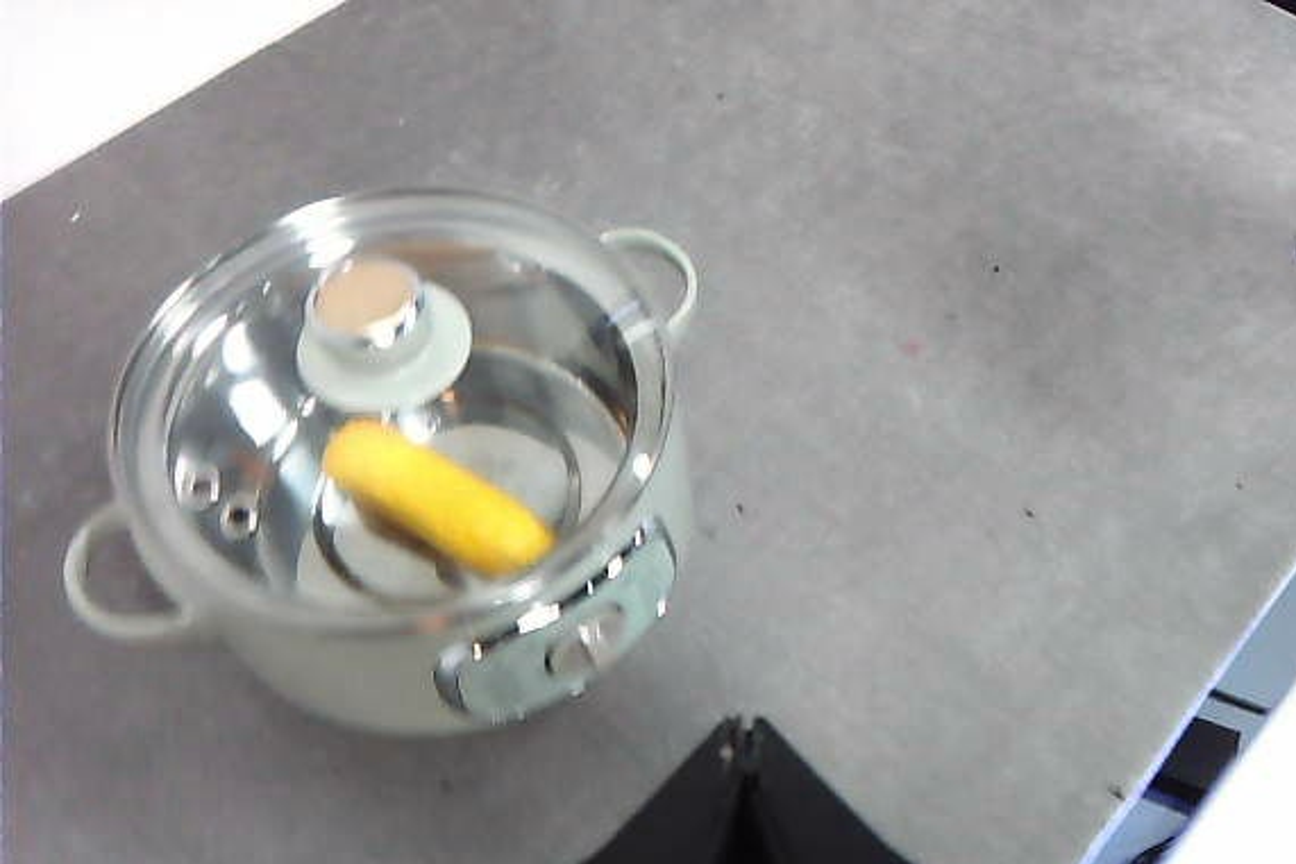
Determine whether the pot or the grey table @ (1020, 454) is closer to the camera.
pot
How about the pot, does it exceed 0.63 meters across?
No
